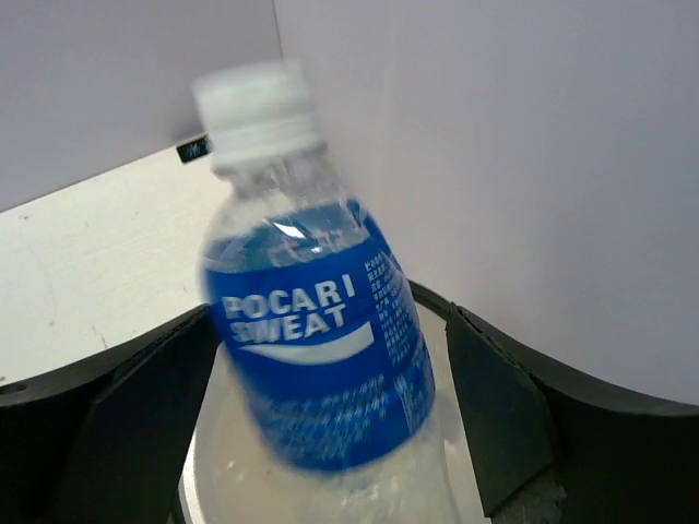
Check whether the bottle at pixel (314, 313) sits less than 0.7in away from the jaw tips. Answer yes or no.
no
